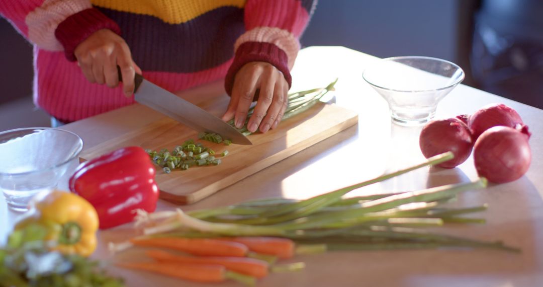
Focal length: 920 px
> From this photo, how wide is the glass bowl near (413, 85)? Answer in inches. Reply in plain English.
Around 5.1 in, I'd say.
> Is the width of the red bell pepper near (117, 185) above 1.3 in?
Yes.
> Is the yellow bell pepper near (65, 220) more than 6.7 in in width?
No.
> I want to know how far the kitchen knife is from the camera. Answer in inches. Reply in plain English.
Roughly 47.5 in.
